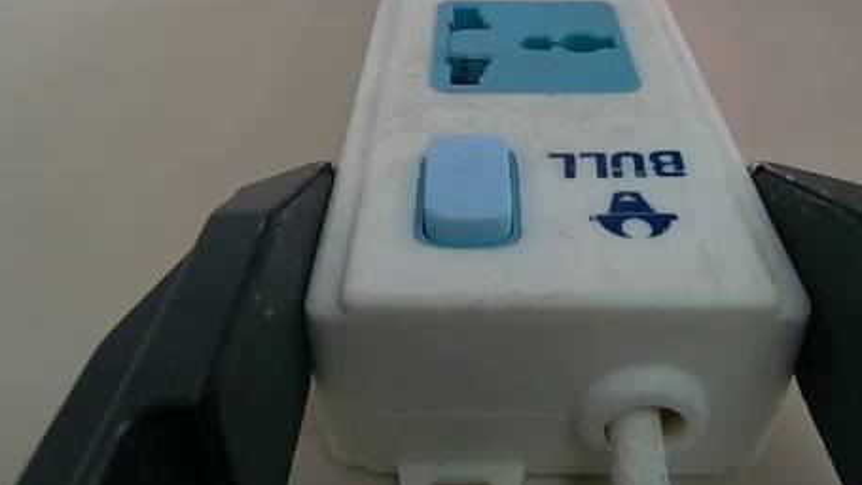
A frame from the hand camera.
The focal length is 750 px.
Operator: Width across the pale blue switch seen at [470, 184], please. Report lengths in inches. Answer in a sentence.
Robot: I'd put it at 0.4 inches.
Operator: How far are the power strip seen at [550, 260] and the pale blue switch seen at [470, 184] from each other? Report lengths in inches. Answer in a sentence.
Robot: That's roughly 0.5 inches.
